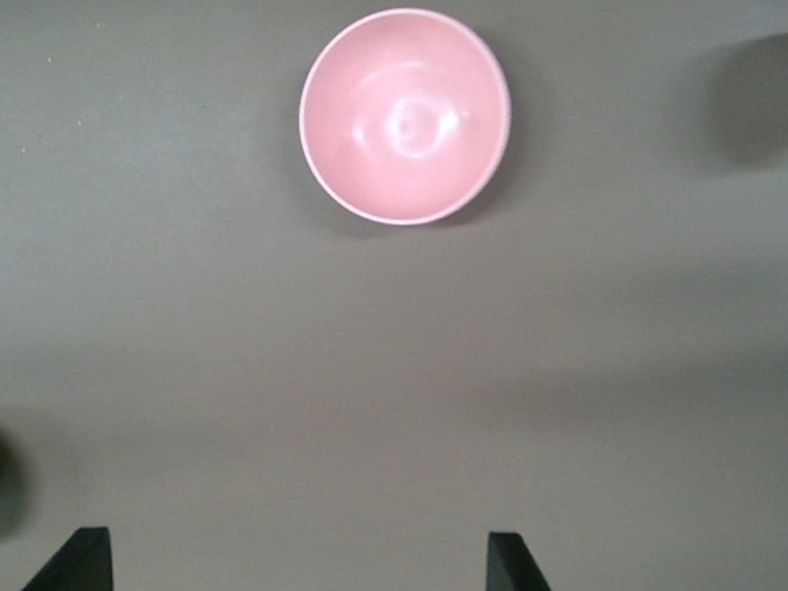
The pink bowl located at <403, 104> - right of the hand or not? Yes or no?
Yes.
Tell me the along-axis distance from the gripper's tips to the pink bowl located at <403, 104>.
31.3 cm.
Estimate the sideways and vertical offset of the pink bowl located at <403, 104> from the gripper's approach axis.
Right: 5.4 cm, then up: 17.3 cm.
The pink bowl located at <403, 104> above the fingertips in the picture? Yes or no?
Yes.
